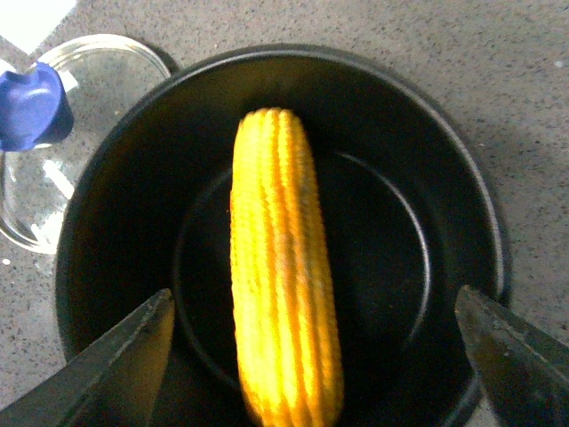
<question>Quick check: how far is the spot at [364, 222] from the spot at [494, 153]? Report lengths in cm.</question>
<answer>8.0</answer>
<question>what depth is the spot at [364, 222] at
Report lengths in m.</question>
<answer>0.196</answer>
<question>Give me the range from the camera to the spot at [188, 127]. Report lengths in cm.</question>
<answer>17.4</answer>
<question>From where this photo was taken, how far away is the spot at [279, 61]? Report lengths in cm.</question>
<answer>14.3</answer>
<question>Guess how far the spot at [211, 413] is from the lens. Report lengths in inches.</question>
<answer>6.9</answer>
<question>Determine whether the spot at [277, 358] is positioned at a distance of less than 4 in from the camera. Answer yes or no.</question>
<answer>No</answer>
